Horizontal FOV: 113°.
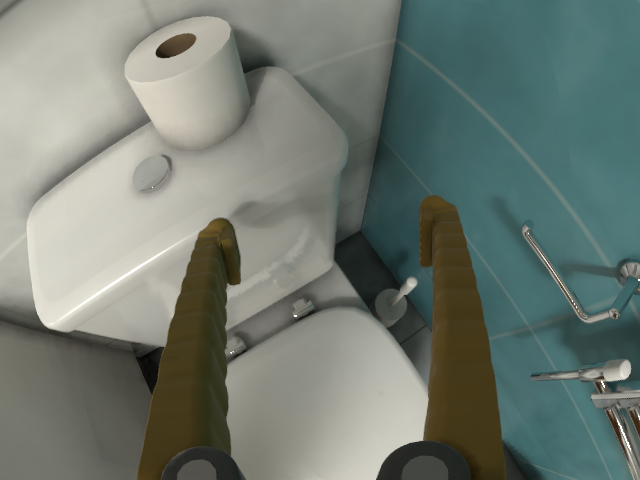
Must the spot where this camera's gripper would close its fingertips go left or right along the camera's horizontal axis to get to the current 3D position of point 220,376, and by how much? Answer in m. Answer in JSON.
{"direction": "left", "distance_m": 0.041}

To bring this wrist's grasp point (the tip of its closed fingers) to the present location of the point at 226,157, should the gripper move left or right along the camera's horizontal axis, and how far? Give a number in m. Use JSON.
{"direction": "left", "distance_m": 0.095}

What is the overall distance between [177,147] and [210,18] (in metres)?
0.134

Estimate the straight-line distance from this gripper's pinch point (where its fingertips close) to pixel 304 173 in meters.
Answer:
0.082

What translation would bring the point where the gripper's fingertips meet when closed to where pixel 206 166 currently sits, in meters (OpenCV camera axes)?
(-0.114, -0.065, 0.059)

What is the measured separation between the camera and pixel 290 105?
1.050ft

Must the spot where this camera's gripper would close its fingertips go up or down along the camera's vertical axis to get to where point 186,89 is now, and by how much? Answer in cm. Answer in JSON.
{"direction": "up", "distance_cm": 11.7}

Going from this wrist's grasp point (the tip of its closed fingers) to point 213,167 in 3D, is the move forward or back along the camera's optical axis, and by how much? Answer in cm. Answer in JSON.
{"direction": "forward", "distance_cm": 5.8}

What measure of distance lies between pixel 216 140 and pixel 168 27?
0.434ft

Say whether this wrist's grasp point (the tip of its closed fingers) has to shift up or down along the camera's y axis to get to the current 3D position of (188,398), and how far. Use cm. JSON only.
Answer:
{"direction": "down", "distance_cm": 4.9}

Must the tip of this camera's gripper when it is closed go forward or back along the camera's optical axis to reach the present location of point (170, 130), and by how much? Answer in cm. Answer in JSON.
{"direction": "forward", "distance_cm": 3.8}

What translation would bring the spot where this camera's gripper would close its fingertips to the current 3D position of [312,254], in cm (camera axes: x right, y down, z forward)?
(-1.7, 2.8, 26.3)

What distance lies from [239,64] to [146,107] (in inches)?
3.75

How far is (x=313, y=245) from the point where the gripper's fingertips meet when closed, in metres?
0.232

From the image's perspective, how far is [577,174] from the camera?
0.286m

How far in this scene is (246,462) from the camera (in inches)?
18.50

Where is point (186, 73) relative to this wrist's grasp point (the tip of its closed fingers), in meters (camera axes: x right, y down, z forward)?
(-0.110, -0.125, -0.017)

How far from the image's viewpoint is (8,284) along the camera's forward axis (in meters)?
0.361

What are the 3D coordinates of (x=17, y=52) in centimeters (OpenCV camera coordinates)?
(-27.8, -17.2, 16.8)

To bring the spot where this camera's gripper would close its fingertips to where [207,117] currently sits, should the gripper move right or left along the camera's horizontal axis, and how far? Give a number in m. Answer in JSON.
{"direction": "left", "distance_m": 0.107}
